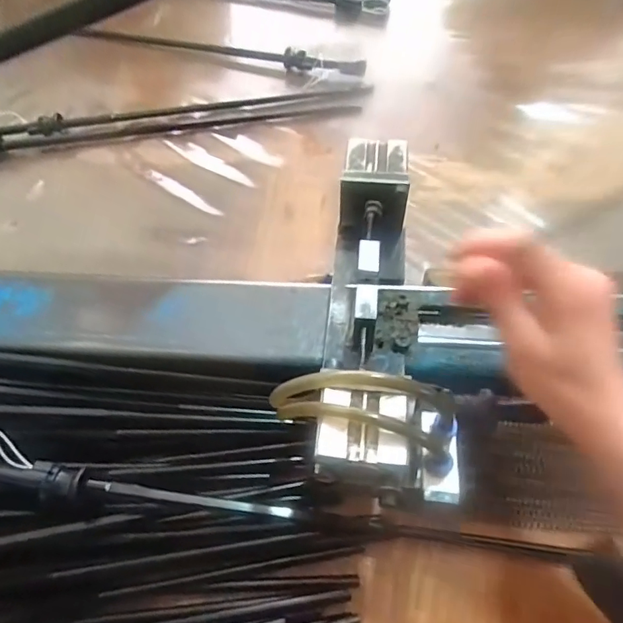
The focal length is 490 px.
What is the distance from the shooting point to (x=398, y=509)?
403mm

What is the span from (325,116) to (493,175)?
0.243m

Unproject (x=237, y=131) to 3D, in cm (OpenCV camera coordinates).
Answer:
(-10.3, -25.2, 68.6)

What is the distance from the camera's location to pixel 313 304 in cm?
41.3

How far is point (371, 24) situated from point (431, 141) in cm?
30.1

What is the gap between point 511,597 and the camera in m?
0.369

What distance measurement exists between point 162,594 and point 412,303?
0.298 m

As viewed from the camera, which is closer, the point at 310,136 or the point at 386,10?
the point at 310,136

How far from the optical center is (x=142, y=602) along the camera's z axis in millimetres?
371

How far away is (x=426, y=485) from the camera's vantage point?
0.293 metres

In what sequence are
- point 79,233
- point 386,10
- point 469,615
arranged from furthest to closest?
point 386,10, point 79,233, point 469,615

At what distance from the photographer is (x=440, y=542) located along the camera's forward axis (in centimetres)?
38.9

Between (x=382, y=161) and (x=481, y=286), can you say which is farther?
(x=382, y=161)

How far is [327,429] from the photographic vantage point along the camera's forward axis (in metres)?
0.278

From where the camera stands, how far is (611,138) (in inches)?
25.90

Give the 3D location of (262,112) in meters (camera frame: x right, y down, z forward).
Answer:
(-0.072, -0.291, 0.718)

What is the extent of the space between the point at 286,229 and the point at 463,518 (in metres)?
0.355

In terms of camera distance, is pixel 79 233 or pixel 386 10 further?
pixel 386 10

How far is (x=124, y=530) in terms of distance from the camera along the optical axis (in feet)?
1.262

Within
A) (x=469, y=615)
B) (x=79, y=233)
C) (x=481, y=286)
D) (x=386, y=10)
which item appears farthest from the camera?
(x=386, y=10)

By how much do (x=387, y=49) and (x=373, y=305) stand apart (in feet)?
2.255

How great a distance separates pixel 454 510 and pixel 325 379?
0.648ft

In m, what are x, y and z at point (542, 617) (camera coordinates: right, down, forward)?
(0.171, 0.226, 0.363)
